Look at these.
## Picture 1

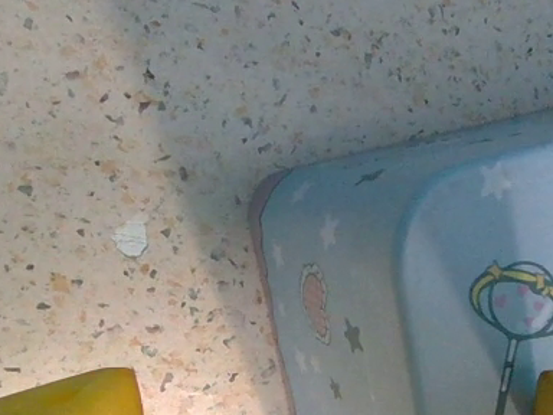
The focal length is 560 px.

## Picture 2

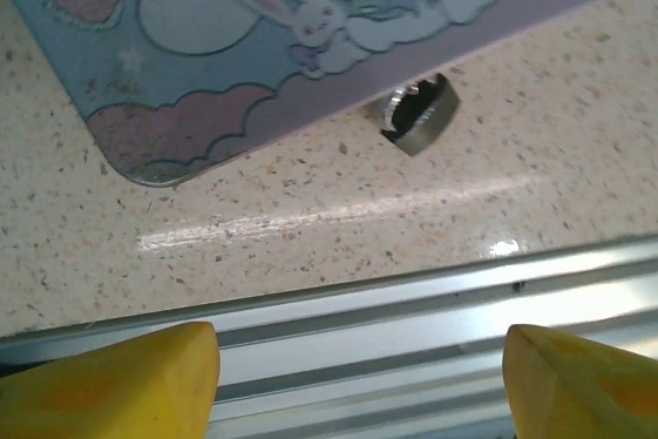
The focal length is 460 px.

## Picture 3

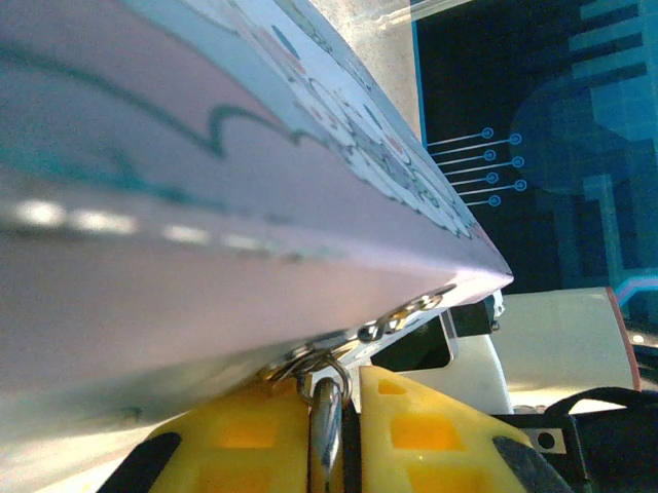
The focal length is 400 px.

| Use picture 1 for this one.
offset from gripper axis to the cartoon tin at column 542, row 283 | right by 3 cm; up by 2 cm |
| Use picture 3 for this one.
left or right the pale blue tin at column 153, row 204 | left |
